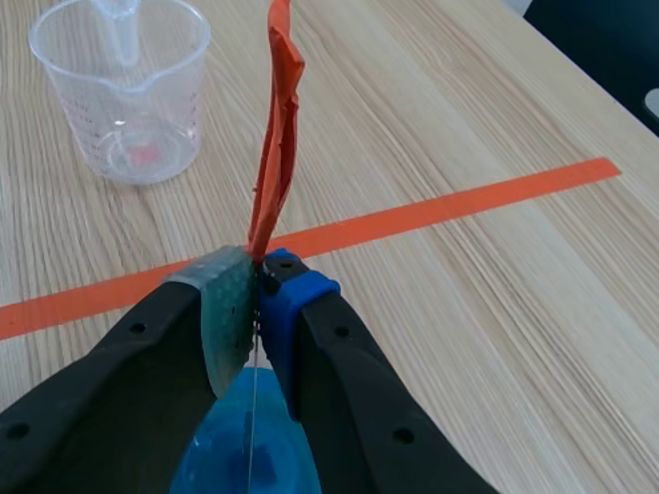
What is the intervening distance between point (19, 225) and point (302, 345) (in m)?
0.267

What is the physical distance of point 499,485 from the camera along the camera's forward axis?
0.801 feet

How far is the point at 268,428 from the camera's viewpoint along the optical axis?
0.231 meters

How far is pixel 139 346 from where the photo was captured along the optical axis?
0.262 ft

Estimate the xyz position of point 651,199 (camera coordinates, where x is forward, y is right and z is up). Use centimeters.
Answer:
(38.0, 23.0, 3.4)

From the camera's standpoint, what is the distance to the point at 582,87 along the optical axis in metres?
0.454

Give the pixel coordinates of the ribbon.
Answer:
[276,129]

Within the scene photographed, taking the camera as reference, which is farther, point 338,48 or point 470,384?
point 338,48

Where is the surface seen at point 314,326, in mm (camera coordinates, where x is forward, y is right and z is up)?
(92, -3, -14)

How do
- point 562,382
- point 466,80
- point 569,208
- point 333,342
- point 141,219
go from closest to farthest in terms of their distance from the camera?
1. point 333,342
2. point 562,382
3. point 141,219
4. point 569,208
5. point 466,80

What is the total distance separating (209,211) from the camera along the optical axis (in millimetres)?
320

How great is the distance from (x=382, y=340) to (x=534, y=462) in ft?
0.308

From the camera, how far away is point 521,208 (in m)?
0.357

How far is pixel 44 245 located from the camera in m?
0.290

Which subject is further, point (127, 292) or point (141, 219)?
point (141, 219)

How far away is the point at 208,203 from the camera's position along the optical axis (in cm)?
32.5

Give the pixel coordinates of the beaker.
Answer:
(242, 482)

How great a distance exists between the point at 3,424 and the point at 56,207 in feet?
0.910

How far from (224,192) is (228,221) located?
2.4 centimetres
